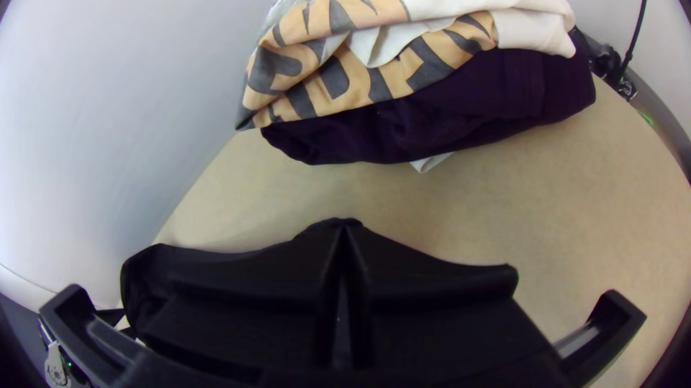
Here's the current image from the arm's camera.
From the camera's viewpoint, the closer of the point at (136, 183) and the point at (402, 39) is the point at (402, 39).
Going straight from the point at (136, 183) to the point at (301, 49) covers 54.9 cm.
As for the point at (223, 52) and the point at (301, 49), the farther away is the point at (223, 52).
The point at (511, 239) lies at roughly 16.0 cm from the camera.
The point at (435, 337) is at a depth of 3.2 cm.
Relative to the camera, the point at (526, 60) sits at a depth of 13.6 cm.
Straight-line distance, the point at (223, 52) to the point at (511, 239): 50.3 cm.
